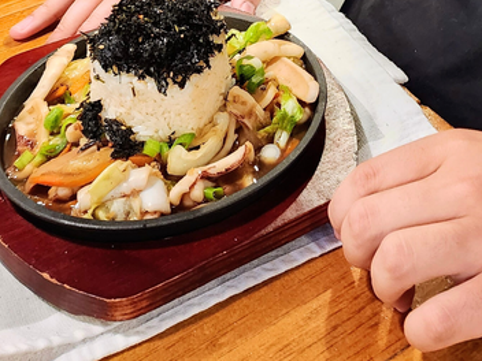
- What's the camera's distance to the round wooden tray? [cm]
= 55.1
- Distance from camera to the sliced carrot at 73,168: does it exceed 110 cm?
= no
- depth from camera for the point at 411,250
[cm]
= 49.0
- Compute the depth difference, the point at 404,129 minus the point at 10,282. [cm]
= 10.6
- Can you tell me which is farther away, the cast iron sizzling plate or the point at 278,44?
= point at 278,44
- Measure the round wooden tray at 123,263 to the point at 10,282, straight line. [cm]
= 8.1
